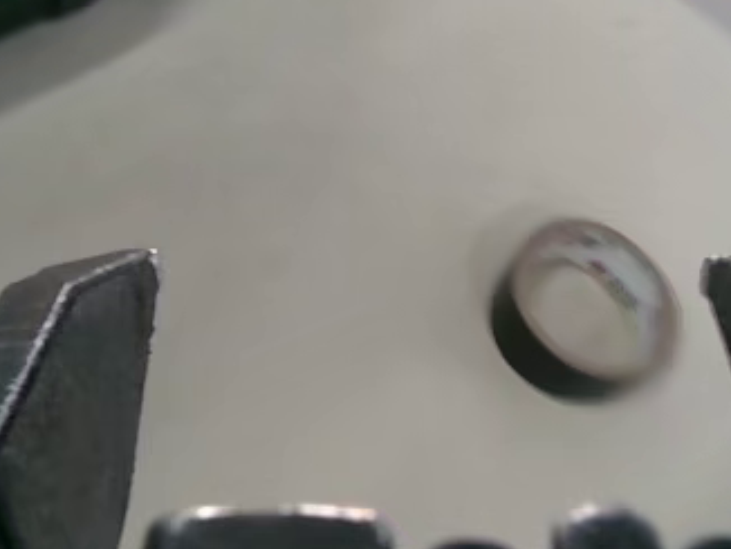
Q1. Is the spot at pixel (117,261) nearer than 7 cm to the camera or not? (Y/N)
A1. N.

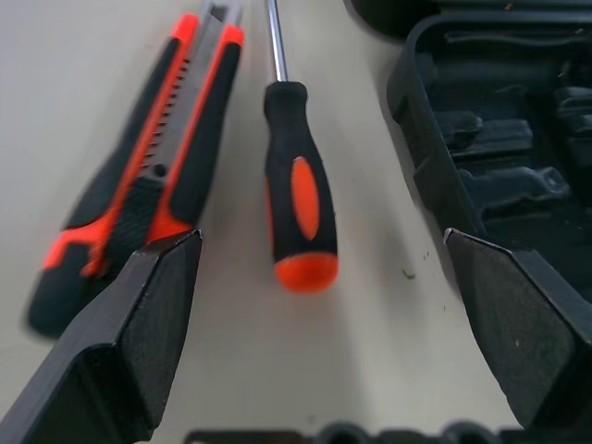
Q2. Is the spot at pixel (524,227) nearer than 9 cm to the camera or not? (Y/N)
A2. N.

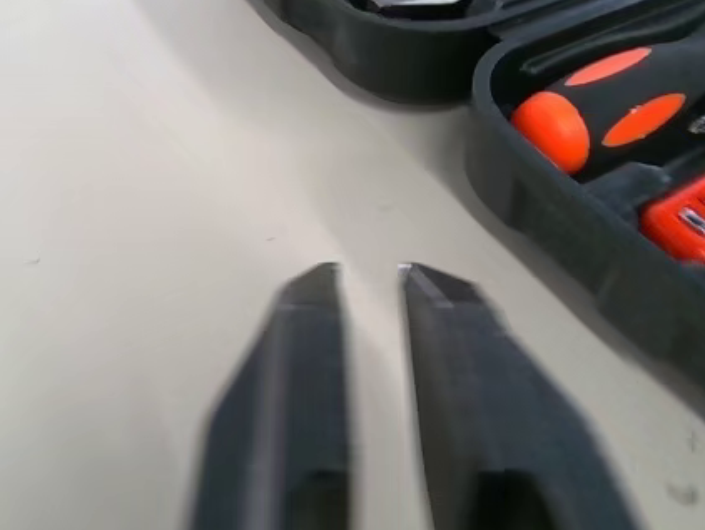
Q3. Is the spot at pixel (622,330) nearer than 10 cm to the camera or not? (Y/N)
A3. N.

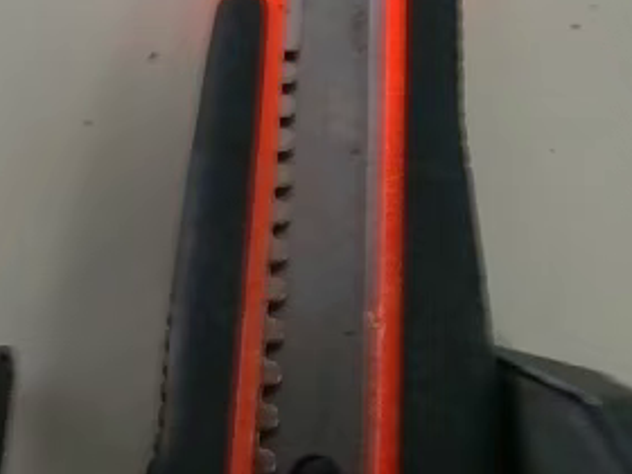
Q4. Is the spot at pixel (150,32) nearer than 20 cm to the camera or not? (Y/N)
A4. Y.

